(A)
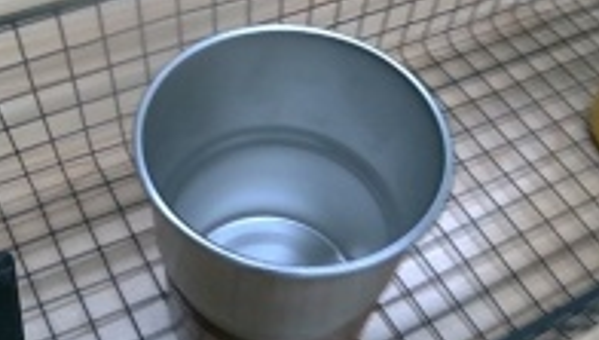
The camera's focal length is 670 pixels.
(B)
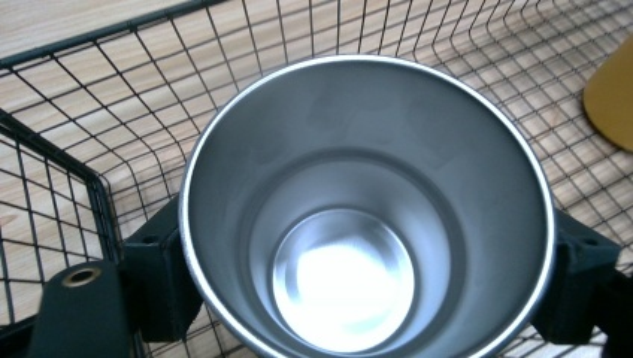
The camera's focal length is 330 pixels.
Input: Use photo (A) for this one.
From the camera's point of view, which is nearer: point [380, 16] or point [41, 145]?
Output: Point [41, 145]
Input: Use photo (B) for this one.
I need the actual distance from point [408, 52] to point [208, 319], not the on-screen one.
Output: 18.0 centimeters
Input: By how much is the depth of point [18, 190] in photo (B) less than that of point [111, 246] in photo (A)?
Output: 7.0 centimeters
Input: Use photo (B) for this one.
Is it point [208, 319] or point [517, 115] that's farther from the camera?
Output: Point [517, 115]
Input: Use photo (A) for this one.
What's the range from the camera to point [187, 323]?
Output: 19.3 centimeters
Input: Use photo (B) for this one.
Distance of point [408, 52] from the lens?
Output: 19.5 centimeters
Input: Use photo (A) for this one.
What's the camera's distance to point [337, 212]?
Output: 23.3 centimeters
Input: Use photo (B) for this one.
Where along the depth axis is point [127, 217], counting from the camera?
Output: 15.9 centimeters
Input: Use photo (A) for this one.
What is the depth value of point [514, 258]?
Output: 25.1 centimeters
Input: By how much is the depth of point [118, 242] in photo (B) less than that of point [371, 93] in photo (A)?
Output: 4.2 centimeters
